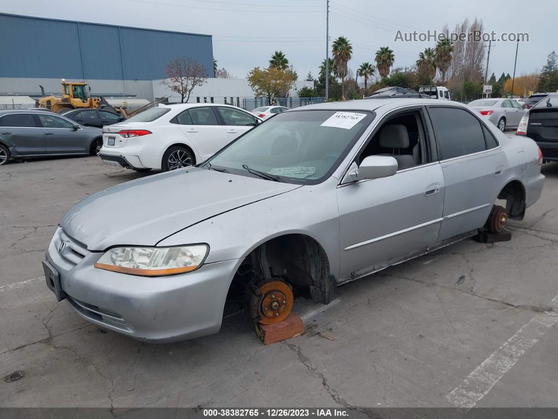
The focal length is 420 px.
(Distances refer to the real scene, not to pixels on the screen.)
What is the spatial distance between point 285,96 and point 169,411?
46.9 meters

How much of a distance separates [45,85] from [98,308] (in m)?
52.1

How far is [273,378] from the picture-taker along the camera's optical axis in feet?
8.57

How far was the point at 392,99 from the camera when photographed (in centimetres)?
408

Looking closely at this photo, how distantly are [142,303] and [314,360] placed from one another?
1179 mm

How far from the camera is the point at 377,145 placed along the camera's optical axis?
3.98 meters

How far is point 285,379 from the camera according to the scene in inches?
102

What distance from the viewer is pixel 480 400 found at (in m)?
2.39

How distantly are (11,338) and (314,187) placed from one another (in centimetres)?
249

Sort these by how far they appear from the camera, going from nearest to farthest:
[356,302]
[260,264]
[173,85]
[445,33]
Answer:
[260,264], [356,302], [173,85], [445,33]

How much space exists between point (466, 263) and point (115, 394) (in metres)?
3.50

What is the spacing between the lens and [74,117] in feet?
50.5

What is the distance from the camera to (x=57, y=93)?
45.8 meters

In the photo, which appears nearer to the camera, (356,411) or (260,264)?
(356,411)

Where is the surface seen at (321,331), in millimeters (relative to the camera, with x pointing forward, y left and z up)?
(3144, -321, -908)

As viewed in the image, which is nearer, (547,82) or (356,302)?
(356,302)

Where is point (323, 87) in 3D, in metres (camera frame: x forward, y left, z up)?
(55.22, -5.84, 16.01)

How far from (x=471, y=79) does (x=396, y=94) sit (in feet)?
176

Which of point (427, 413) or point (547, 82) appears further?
point (547, 82)

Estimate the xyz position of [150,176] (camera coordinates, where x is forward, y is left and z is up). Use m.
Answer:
(3.94, 1.20, 0.31)

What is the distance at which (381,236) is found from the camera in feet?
11.2

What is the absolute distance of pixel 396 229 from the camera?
350 centimetres

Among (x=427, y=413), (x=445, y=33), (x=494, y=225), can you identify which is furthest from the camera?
(x=445, y=33)
